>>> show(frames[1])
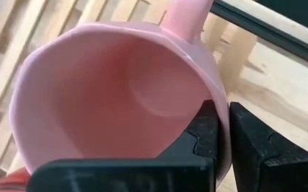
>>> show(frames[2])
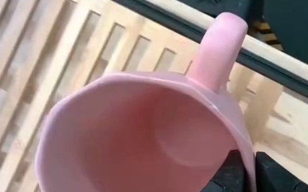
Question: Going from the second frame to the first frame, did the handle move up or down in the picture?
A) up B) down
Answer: A

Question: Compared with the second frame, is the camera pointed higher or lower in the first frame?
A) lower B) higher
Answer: A

